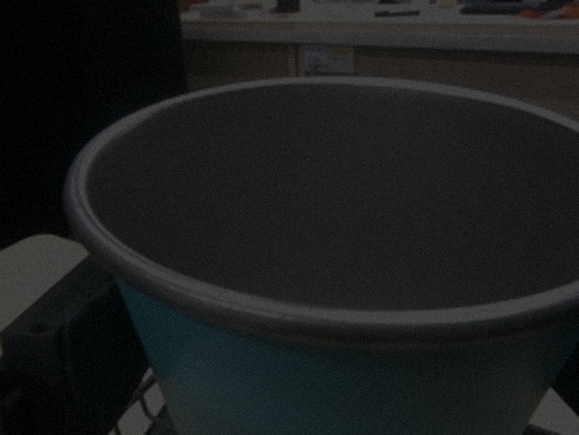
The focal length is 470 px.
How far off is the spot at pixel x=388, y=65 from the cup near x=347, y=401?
1483 millimetres
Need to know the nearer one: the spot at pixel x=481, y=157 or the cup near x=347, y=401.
The cup near x=347, y=401 is closest.
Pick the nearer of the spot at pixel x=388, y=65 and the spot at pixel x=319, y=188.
The spot at pixel x=319, y=188 is nearer.
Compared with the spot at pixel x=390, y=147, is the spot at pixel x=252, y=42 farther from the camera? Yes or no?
Yes
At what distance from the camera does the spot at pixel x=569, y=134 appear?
Depth: 83 millimetres.
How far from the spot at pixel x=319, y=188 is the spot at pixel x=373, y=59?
It's about 1405 millimetres.
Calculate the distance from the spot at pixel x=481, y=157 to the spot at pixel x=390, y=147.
Estimated: 26 millimetres.
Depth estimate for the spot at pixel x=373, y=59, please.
It's roughly 1432 millimetres from the lens.
